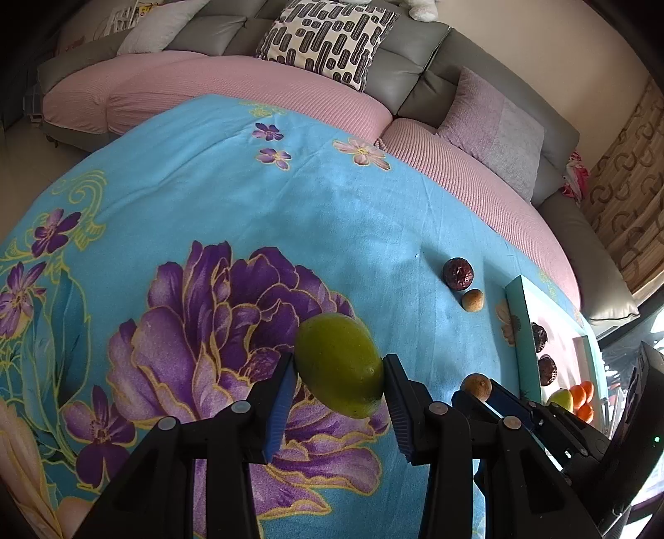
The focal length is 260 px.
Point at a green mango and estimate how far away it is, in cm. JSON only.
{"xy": [332, 353], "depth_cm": 10.1}
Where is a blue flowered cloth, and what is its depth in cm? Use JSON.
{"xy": [289, 207], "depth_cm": 20.9}
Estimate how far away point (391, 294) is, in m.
0.20
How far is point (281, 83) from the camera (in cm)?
41.4
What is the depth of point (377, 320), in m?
0.18
